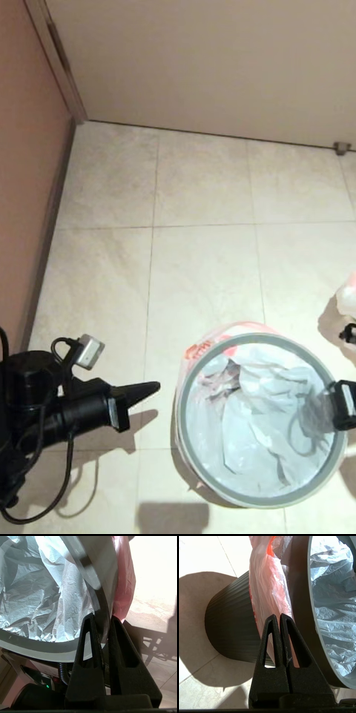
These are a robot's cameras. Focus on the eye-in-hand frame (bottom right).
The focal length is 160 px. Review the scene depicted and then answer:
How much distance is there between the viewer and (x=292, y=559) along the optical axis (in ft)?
0.548

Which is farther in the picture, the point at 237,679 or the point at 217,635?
the point at 237,679

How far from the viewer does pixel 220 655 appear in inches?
15.50

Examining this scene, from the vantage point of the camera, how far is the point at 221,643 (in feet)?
1.128

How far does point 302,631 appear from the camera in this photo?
15.3 centimetres

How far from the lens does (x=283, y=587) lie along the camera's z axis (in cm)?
15.2

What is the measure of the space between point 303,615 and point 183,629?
0.290 metres

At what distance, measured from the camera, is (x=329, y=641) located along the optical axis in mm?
304

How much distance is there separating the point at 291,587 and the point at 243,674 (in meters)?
0.333

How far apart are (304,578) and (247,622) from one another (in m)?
0.126

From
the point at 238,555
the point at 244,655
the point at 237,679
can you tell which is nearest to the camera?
the point at 244,655

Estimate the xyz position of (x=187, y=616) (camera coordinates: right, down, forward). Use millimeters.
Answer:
(-178, -17, 351)

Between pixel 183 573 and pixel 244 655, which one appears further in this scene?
pixel 183 573

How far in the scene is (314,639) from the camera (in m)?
0.147

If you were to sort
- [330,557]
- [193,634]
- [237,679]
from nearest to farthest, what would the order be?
[330,557], [193,634], [237,679]

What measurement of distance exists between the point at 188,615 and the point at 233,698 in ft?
0.757

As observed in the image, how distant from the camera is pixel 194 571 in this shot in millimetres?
376

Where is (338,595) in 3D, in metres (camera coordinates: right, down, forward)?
(0.145, -0.059, 0.327)

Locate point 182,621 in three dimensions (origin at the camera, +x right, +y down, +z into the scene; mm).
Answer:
(-185, -7, 342)

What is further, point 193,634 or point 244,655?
point 193,634

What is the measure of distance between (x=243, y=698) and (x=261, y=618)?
1.094 ft

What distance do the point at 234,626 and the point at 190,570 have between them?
198mm

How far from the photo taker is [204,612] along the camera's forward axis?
0.379m
